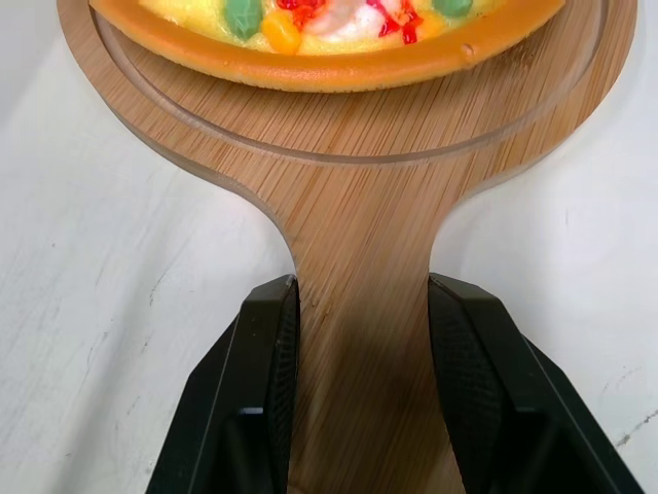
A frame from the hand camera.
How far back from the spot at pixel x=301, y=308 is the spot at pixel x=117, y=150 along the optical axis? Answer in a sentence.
It's 3.4 centimetres deeper.

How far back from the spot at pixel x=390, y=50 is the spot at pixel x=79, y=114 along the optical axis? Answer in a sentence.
It's 3.4 centimetres deeper.

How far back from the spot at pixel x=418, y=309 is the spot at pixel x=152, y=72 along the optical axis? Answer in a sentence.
It's 2.2 centimetres deeper.

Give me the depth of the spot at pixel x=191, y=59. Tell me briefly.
Looks like 9.8 centimetres.

